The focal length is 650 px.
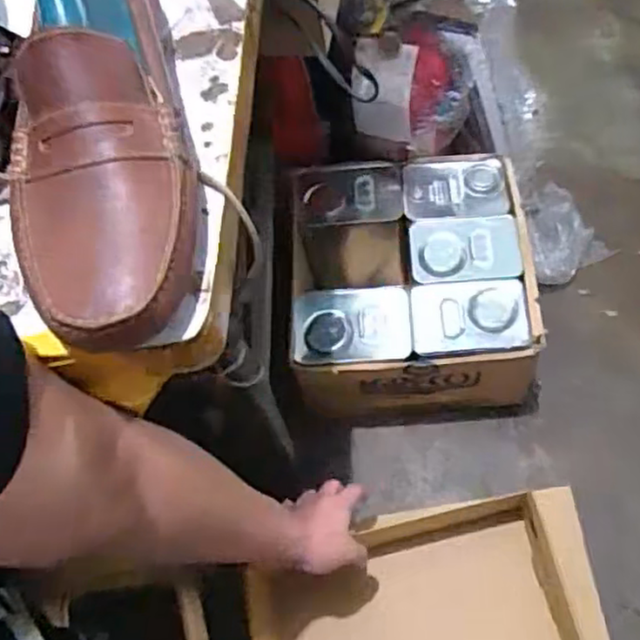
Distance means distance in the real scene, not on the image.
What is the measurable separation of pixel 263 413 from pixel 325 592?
0.282 metres

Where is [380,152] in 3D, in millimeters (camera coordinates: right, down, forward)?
(97, -261, 1001)

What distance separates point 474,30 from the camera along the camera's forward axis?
2.712 feet

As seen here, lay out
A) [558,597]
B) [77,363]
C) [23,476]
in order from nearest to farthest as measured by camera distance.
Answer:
[23,476], [77,363], [558,597]

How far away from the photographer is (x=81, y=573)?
2.169 feet

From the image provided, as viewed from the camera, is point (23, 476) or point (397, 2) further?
point (397, 2)

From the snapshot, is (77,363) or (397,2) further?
(397,2)

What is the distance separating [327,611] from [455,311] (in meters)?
0.414

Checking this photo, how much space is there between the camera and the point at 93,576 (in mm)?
672

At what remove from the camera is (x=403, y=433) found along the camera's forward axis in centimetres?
105.5

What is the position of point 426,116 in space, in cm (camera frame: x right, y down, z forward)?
(15.4, -29.1, 90.4)

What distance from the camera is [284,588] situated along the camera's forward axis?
847 millimetres

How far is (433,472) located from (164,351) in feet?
2.420

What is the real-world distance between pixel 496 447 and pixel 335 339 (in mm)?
336

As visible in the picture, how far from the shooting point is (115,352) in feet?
1.192

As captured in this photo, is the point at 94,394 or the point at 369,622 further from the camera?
the point at 369,622

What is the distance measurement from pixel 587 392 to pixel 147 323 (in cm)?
91.4

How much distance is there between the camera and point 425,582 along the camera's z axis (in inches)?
32.94

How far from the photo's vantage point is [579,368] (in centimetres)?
107.9

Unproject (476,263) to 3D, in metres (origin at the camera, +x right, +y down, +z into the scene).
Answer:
(0.227, -0.082, 0.911)

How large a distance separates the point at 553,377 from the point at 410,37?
0.604 metres

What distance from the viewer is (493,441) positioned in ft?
3.344

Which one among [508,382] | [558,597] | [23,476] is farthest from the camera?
[508,382]
